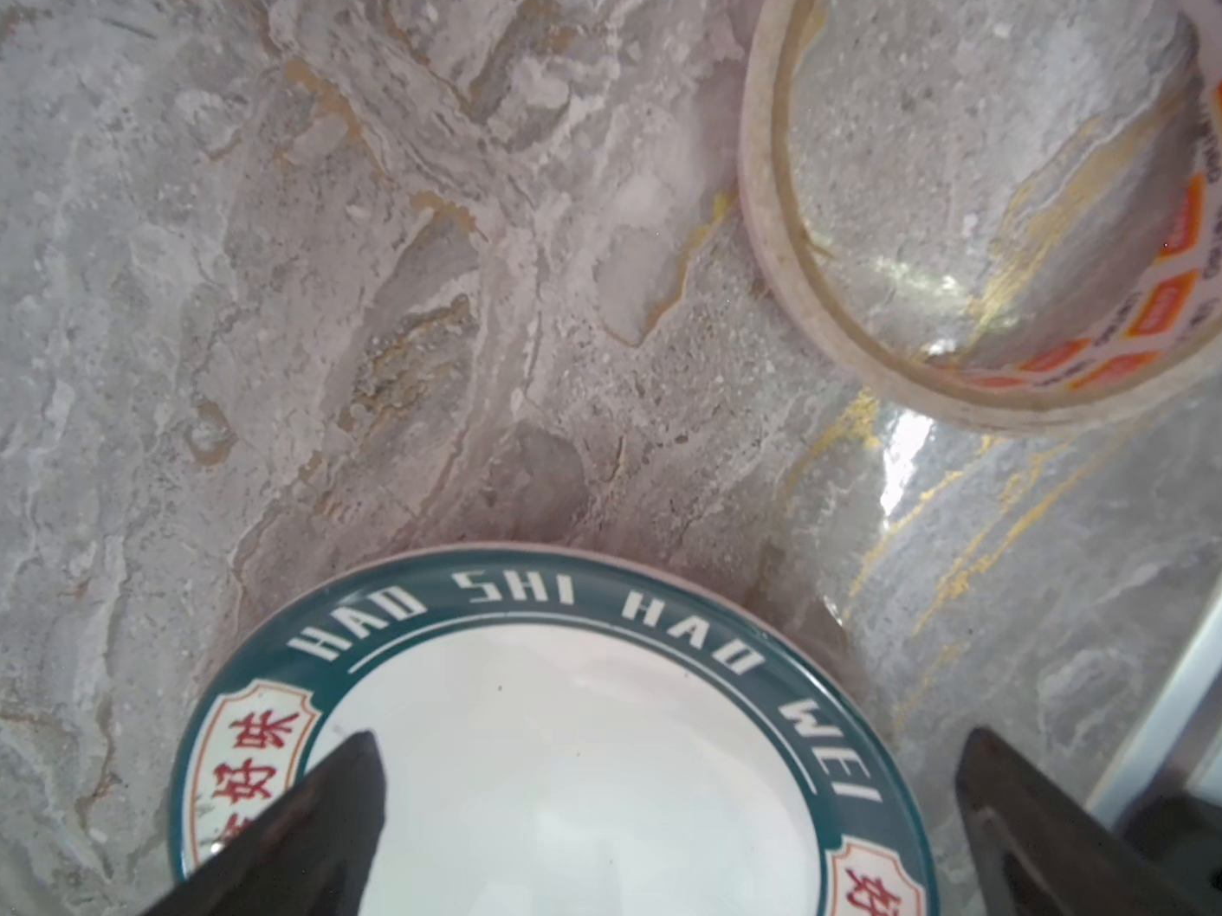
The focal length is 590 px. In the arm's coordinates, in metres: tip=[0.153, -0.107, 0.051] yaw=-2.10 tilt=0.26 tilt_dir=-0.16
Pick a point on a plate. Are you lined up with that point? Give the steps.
Plate: at (596, 824)
Spot straight below the gripper: (673, 650)
Gap right in the image: about -0.020 m
Gap up in the image: about -0.051 m
Image right, in the arm's axes = (cos(yaw), sin(yaw)) = (cos(-2.10), sin(-2.10)) = (-0.505, -0.863)
Image up, in the arm's axes = (-sin(yaw), cos(yaw)) = (0.863, -0.505)
Move = gap right * image right + gap up * image up = -0.020 * (-0.505, -0.863) + (-0.051) * (0.863, -0.505) = (-0.034, 0.043) m
Goal = tip + move = (0.153, -0.107) + (-0.034, 0.043) = (0.119, -0.064) m
Length of the move = sqrt((-0.034)^2 + 0.043^2) = 0.055 m
Lined up (within 0.02 m)? 0.055 >= 0.02, so no
